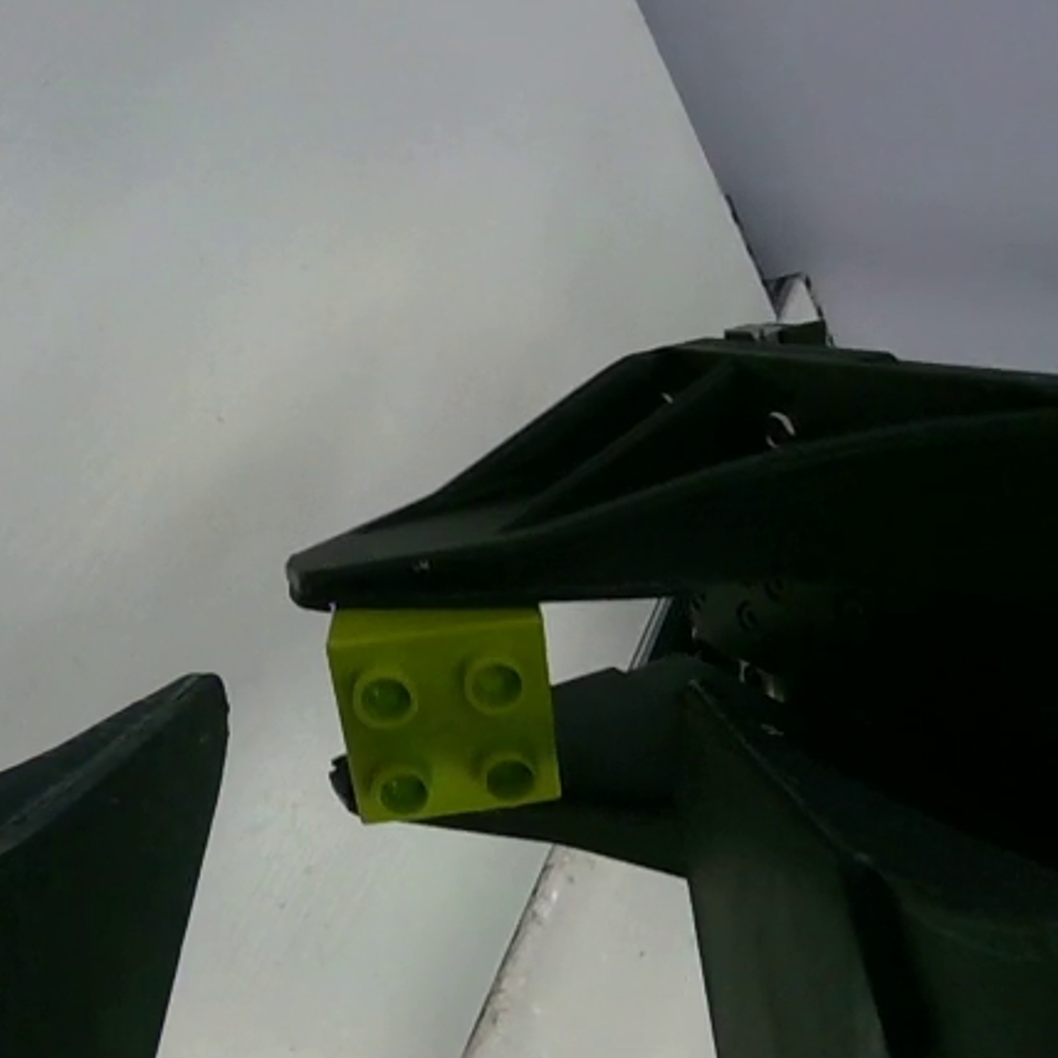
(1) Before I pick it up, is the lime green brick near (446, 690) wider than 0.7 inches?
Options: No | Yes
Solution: Yes
